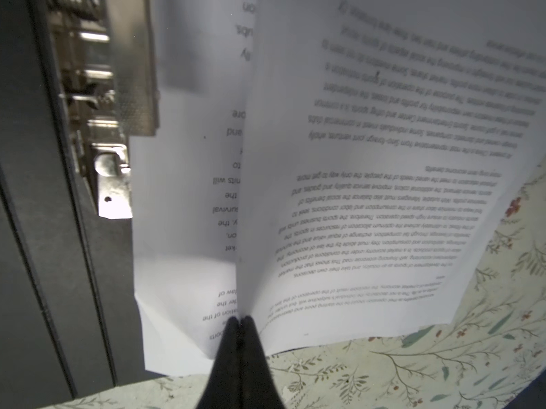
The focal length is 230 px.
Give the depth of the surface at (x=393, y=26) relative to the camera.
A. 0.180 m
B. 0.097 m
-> B
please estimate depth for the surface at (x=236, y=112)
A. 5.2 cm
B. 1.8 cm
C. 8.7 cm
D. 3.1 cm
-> C
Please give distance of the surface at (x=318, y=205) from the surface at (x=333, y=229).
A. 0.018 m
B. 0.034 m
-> A
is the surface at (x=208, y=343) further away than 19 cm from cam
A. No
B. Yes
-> A
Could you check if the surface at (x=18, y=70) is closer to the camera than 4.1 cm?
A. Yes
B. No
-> B
